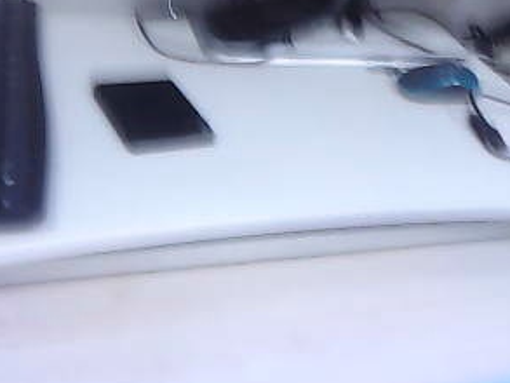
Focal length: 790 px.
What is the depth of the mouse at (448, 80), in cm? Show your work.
Actual size ≈ 9.1 cm
Endpoints: (397, 84), (477, 78)
Apparent size = √((477 - 397)² + (84 - 78)²) = 80 px
Distance = focal length · actual size / apparent size = 790 · 9.1 / 80 = 89.9 cm
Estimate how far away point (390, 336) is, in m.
0.637
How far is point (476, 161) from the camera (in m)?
0.789
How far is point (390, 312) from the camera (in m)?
0.662
